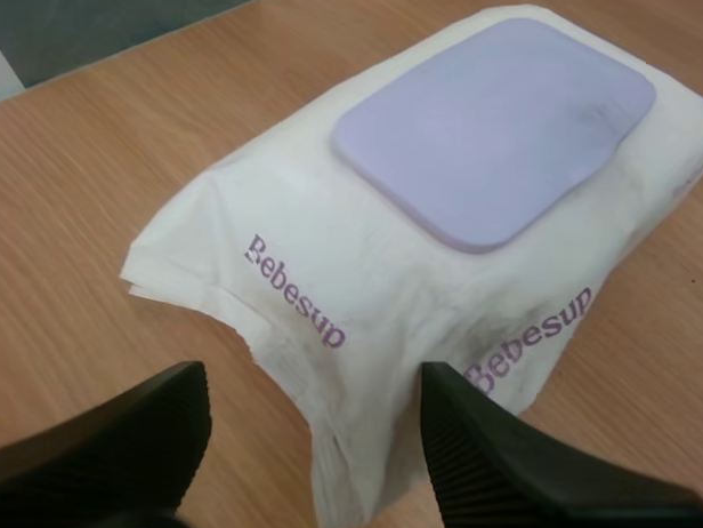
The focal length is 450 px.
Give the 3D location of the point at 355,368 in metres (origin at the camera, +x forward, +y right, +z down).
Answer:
(0.119, 0.001, 0.028)

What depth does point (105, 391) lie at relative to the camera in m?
0.162

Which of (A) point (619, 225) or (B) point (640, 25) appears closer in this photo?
(A) point (619, 225)

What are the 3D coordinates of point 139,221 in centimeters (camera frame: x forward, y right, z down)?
(19.8, -9.4, -1.9)

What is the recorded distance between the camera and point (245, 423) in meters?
0.160

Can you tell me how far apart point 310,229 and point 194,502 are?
10.0 cm

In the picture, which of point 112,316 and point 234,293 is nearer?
point 234,293

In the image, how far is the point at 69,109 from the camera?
8.95 inches

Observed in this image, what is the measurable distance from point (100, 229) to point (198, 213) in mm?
80

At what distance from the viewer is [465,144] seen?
13.1cm

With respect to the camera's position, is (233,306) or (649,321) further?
(649,321)

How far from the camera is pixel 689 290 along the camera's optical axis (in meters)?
0.199

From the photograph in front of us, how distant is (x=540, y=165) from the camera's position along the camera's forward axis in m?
0.128

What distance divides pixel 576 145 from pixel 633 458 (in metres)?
0.119

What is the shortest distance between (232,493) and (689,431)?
0.570ft

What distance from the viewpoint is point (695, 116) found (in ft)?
0.508

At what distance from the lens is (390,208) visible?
125mm

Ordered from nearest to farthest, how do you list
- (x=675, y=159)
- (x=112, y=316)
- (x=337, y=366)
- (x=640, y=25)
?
(x=337, y=366)
(x=675, y=159)
(x=112, y=316)
(x=640, y=25)

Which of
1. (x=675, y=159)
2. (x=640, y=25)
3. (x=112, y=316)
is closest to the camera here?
(x=675, y=159)

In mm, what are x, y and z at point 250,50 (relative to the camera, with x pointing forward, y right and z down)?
(257, -58, -123)

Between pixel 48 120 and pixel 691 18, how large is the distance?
41.3 cm

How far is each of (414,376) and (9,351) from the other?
0.503ft

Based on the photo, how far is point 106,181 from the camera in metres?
0.207
